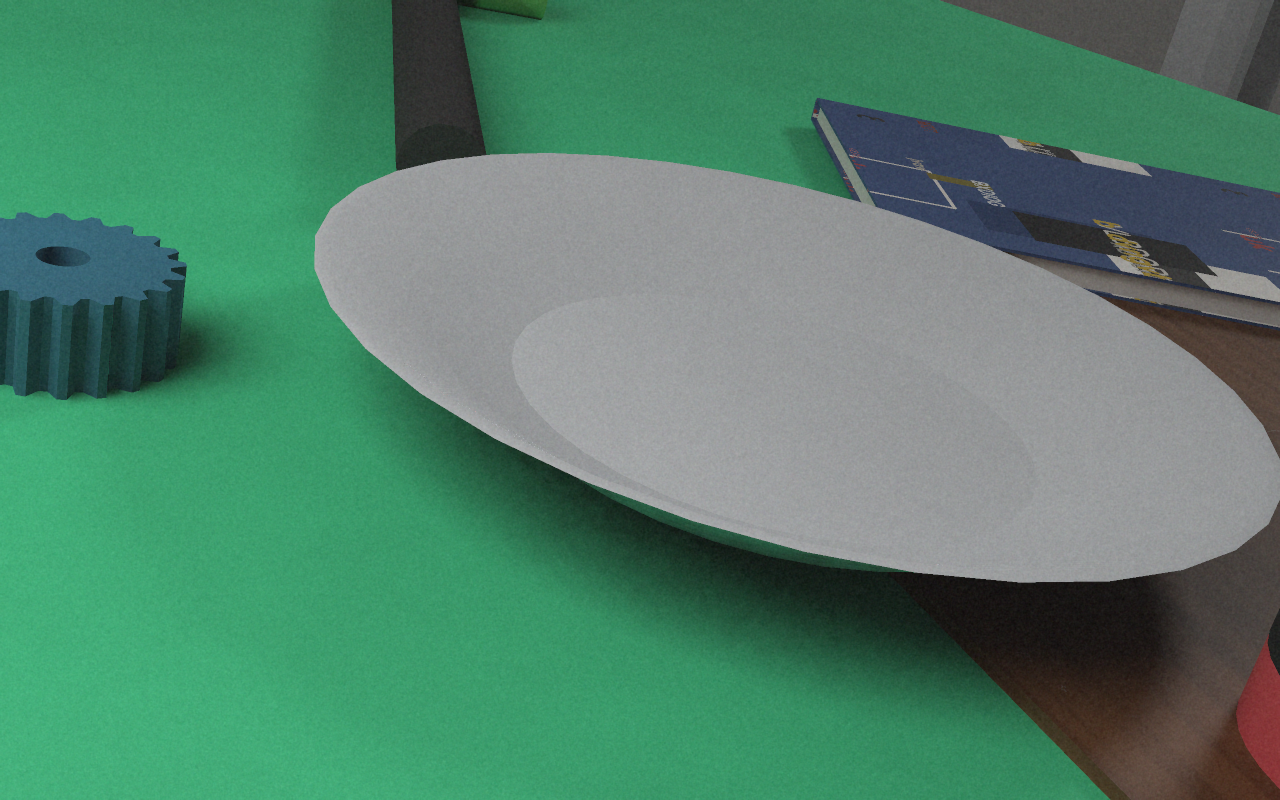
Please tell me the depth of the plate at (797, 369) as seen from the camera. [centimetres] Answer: 36.4
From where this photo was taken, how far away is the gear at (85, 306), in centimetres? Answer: 28.8
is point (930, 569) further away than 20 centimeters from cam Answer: yes
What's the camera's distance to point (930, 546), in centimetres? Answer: 29.6
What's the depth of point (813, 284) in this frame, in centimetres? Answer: 40.6
